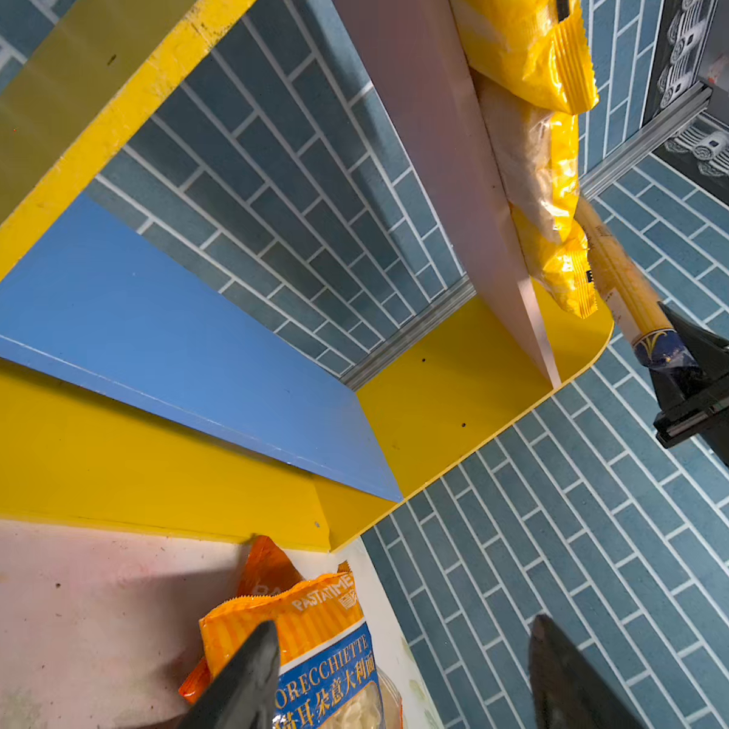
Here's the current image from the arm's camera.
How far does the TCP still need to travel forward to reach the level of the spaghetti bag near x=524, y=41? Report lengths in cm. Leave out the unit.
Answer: 14.5
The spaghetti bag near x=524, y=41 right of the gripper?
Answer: yes
